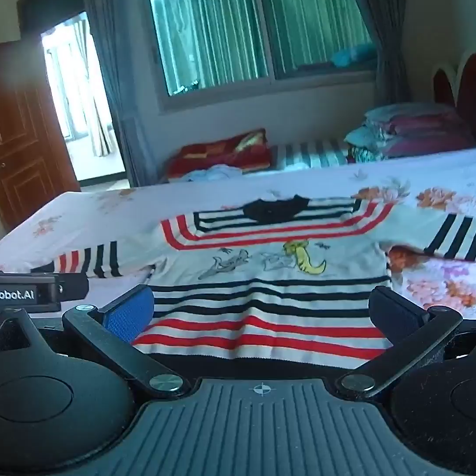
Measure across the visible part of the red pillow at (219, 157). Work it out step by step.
Actual size: about 63.8 cm
Opposite edges: (167, 170), (268, 147)
Size in the image = sqrt((268 - 167)^2 + (170 - 147)^2) = 104 px
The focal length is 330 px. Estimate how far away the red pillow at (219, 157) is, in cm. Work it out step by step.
Depth = focal length * actual size / size in the image = 330 * 63.8 / 104 = 202.4 cm
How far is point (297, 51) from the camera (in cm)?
224.1
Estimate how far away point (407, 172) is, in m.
0.814
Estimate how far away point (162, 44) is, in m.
2.201
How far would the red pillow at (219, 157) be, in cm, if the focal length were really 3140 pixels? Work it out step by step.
Depth = focal length * actual size / size in the image = 3140 * 63.8 / 104 = 1926.3 cm
